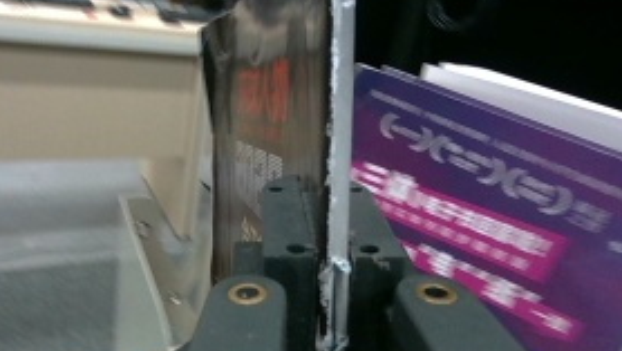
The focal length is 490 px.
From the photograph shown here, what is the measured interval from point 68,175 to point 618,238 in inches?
85.15

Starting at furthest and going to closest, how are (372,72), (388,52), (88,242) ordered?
(88,242)
(388,52)
(372,72)

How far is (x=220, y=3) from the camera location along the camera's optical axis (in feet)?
6.299

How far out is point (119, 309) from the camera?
1368 millimetres

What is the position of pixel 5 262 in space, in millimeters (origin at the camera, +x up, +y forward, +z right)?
(-270, 1422, -946)

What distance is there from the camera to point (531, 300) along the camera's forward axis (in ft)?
0.748

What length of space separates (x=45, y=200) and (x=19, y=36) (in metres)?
0.816

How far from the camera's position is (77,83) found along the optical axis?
1317 millimetres

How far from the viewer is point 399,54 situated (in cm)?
142.6

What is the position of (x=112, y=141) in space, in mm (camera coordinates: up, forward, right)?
(104, 1452, -611)

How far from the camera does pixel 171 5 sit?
179.1cm

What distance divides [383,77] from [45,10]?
1.346 metres

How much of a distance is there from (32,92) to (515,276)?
1369 millimetres

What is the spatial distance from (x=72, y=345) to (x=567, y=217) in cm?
130.4

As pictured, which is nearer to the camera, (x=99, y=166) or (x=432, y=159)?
(x=432, y=159)

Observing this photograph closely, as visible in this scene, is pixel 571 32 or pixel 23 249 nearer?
pixel 571 32

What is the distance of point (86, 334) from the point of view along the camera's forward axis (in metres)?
1.254

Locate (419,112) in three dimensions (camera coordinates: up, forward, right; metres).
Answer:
(0.034, 0.272, 0.059)

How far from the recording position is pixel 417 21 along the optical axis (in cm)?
136.3

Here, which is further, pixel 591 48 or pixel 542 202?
pixel 591 48

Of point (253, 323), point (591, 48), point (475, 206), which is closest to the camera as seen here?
point (253, 323)

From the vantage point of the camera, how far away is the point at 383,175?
11.15 inches

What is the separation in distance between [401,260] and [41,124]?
1.467 meters
